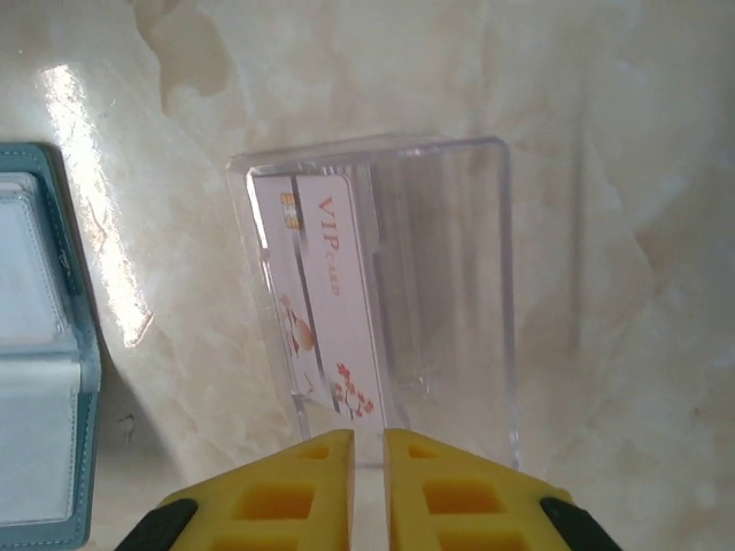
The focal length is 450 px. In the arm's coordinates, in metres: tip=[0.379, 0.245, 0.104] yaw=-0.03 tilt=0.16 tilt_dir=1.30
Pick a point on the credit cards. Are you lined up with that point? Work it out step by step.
Credit cards: pixel (322, 311)
Spot straight below the gripper: (363, 349)
Gap right in the picture ~ -0.013 m
Gap up in the picture ~ 0.007 m
Picture right, in the arm's axes = (cos(yaw), sin(yaw)) = (cos(-0.03), sin(-0.03)) = (1.000, -0.030)
Picture up, in the arm's axes = (-sin(yaw), cos(yaw)) = (0.030, 1.000)
Move = gap right * picture right + gap up * picture up = -0.013 * (1.000, -0.030) + 0.007 * (0.030, 1.000) = (-0.013, 0.007) m
New position = tip + move = (0.379, 0.245) + (-0.013, 0.007) = (0.366, 0.252) m
Distance to move = sqrt((-0.013)**2 + 0.007**2) = 0.015 m
Lined up (within 0.02 m)? 0.015 < 0.02, so yes
